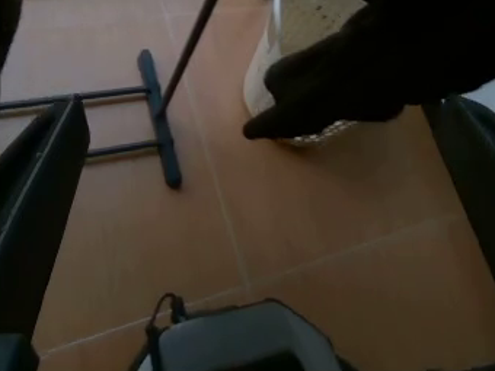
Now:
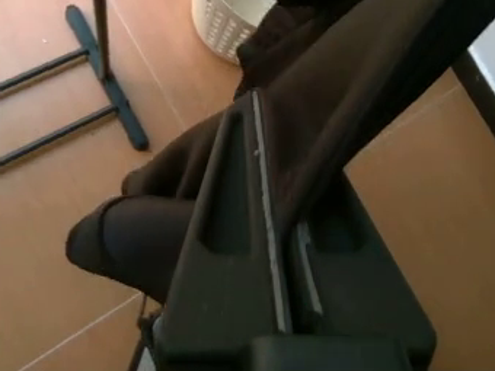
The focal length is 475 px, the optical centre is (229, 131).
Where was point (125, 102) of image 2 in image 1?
[170, 141]
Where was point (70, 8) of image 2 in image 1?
[144, 51]
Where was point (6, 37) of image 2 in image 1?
[84, 61]
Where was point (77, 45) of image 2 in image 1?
[141, 83]
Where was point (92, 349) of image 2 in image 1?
[78, 364]
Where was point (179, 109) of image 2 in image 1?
[213, 162]
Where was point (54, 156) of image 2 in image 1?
[94, 171]
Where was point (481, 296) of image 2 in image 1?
out of view
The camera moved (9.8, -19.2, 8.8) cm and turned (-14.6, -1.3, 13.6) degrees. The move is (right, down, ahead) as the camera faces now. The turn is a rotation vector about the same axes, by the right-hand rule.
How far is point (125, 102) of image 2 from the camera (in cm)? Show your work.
Same point in image 1: (170, 141)
Lens distortion: small
Corrected for the turn = (170, 141) rotated by (14.6, 1.3, -13.6) degrees = (169, 32)
Parallax in y = 32 − 102 = -70 px
Pixels from centre = 32 − 131 = -99 px
Depth = (focal length × move down − pixels from centre × move ahead) / parallax = (475 × (-19.2) − (-99) × 8.8) / (-70) = (-9120 − (-871.2)) / (-70) = -8248.8 / (-70) = 117.8 cm
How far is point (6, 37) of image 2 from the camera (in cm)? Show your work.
Same point in image 1: (84, 61)
Lens distortion: small
Corrected for the turn = (84, 61) rotated by (14.6, 1.3, -13.6) degrees = (59, -30)
Parallax in y = -30 − 37 = -67 px
Pixels from centre = -30 − 131 = -161 px
Depth = (focal length × move down − pixels from centre × move ahead) / parallax = (475 × (-19.2) − (-161) × 8.8) / (-67) = (-9120 − (-1416.8)) / (-67) = -7703.2 / (-67) = 115.0 cm
